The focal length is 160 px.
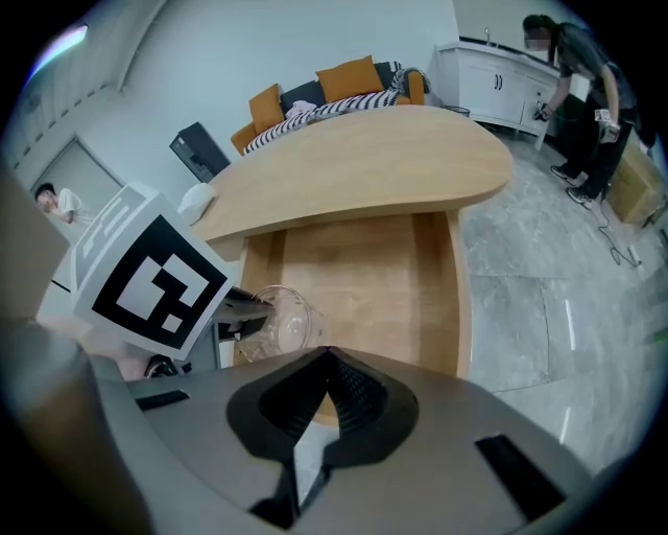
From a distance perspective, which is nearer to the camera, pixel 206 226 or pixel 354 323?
pixel 354 323

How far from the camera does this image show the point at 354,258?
266 millimetres

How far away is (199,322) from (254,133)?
6.664ft

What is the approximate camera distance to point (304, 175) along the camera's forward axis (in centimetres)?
23.9

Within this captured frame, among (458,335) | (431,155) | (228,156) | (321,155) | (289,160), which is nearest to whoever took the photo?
(458,335)

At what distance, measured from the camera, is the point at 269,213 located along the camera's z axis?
21.6 centimetres

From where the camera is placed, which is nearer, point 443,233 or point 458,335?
point 458,335

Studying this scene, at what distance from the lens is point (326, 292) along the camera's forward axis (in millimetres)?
269

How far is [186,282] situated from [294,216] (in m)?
0.15

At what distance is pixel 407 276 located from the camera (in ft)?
0.75

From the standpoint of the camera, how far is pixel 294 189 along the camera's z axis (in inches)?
8.84

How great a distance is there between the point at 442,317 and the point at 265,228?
11.25 inches

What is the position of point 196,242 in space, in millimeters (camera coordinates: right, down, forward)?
(-69, -15, 67)

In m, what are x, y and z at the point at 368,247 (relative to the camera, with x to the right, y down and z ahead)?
(0.066, -0.042, 0.261)

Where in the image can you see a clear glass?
(283, 319)

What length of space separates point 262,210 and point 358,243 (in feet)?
0.55

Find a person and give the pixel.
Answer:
(592,61)

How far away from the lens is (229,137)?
1580 mm

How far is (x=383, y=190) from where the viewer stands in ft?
0.53
